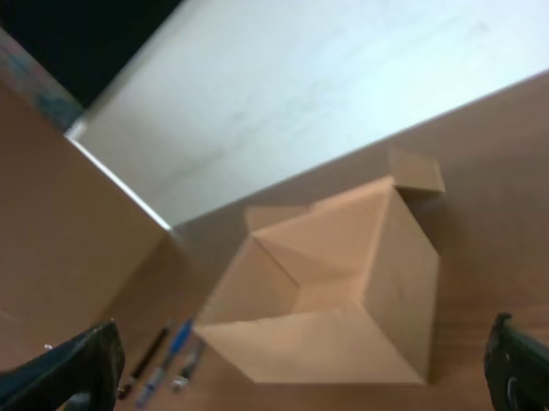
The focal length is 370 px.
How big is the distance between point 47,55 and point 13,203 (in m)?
0.38

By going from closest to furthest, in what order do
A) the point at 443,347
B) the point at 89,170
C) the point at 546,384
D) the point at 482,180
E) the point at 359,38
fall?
the point at 546,384 → the point at 443,347 → the point at 482,180 → the point at 359,38 → the point at 89,170

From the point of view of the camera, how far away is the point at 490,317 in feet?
0.92

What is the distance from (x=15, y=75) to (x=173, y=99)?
0.50 metres

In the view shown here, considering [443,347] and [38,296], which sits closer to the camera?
[443,347]

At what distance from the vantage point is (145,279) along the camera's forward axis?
3.094 ft

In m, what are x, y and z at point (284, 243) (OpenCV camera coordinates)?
(0.013, 0.045, 0.434)

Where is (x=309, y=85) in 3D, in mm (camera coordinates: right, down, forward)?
(64, -215, 658)

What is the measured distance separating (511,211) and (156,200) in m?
0.95

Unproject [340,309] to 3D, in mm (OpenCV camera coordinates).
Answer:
(45, 71, 248)

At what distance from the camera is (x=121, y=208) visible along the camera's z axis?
3.613 ft

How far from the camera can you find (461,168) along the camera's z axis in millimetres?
446

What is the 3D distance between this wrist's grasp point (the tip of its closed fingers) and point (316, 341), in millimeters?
207

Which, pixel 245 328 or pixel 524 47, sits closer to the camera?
pixel 245 328

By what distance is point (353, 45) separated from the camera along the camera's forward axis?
1.893 ft

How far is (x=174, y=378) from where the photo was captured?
1.696 feet

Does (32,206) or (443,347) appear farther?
(32,206)

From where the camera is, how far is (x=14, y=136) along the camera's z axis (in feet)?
3.18

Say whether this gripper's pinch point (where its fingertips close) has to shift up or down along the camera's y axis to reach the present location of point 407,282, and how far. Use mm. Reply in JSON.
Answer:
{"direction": "down", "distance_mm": 29}

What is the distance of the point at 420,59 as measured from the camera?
54.9 centimetres

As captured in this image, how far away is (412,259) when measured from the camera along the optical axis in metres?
0.32

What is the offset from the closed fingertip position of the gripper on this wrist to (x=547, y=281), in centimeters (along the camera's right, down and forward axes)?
(20.5, 2.5, 17.6)

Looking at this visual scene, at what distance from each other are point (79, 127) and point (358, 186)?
79.2 centimetres

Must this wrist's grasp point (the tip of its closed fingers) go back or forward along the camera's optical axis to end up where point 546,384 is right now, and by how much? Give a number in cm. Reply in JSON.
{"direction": "back", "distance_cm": 2.7}

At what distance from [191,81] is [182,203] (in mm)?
397

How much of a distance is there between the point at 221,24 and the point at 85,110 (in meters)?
0.58

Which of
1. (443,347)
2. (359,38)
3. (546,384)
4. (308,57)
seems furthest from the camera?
(308,57)
